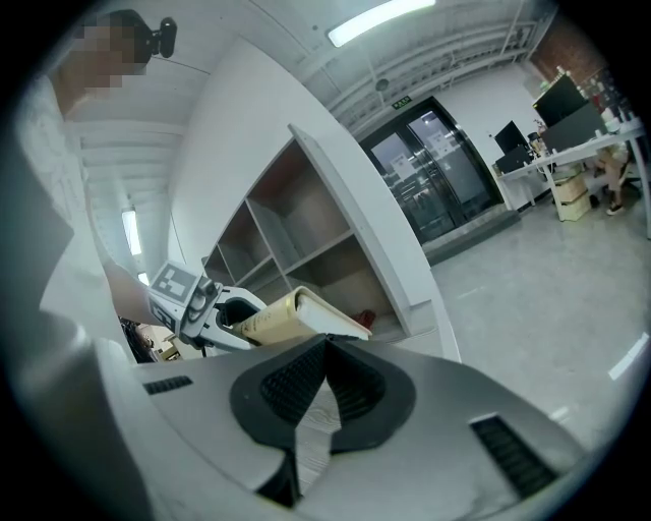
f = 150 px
Could you check which is nearer to the camera, point (215, 266) or point (286, 118)?
[1] point (286, 118)
[2] point (215, 266)
[1] point (286, 118)
How much more depth does point (412, 173) have than point (318, 279)?
[1] 0.477 m
[2] 1.864 m
[3] 0.943 m
[4] 3.684 m
[2] 1.864 m
What's the distance to point (338, 125) from the camera position?
[1] 1.529 m
[2] 0.393 m
[3] 0.775 m
[2] 0.393 m
Estimate, in the real 3D scene, the distance from point (338, 125) to point (318, 279).
[1] 1.085 m
[2] 0.253 m
[3] 0.122 m
[4] 0.524 m
[4] 0.524 m
Please tell me the depth of point (378, 306) as seen from the camera.
[1] 0.474 m
[2] 0.707 m
[3] 1.053 m
[4] 0.318 m
[1] 0.474 m
What distance is point (444, 141) from the camera at?
[1] 0.409 m
[2] 1.961 m
[3] 0.895 m
[2] 1.961 m
What's the straight distance from point (286, 118) over to point (378, 306)?
[1] 0.768 m
[2] 1.586 m
[1] 0.768 m
Give the 3D distance separating point (412, 173) and point (444, 141).
[1] 1.987 m
[2] 0.878 m
[3] 1.321 m
[2] 0.878 m
